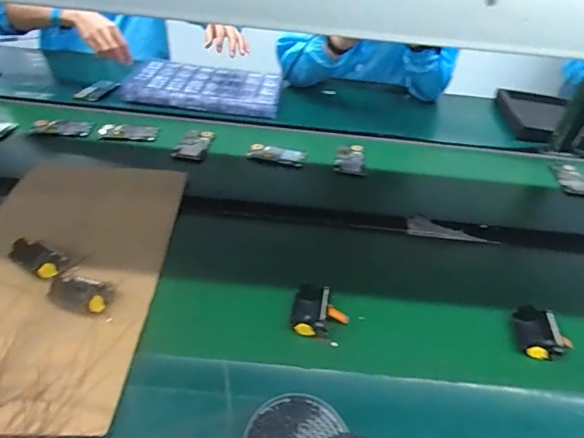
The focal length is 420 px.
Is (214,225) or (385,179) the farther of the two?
(385,179)

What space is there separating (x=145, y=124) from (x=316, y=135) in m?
0.413

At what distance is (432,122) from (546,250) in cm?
59.6

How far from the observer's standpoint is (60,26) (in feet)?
3.575

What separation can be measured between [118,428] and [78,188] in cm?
48.1

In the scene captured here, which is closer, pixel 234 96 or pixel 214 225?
pixel 214 225

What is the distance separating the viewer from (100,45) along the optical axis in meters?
1.017

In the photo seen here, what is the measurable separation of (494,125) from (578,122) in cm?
27.9

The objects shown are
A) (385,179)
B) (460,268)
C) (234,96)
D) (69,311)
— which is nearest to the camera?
(69,311)

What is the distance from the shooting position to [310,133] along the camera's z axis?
1.031 m

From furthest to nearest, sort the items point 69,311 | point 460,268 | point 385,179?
1. point 385,179
2. point 460,268
3. point 69,311

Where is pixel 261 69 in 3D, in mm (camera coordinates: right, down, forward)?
(-90, -443, 1259)

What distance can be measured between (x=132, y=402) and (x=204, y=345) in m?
0.111

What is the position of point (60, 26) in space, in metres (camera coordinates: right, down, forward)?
(-0.593, -0.494, 1.090)

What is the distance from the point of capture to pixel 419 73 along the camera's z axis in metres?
1.120

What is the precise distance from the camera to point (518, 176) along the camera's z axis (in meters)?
0.970

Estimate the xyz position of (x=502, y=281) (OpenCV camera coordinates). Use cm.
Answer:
(37.0, 11.0, 74.8)

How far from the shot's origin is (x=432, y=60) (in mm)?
1074

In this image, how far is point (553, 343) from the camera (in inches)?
22.48

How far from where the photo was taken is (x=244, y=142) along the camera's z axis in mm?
981

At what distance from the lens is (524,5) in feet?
0.876

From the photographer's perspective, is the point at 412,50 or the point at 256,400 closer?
the point at 256,400

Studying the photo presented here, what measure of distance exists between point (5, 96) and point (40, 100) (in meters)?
0.082
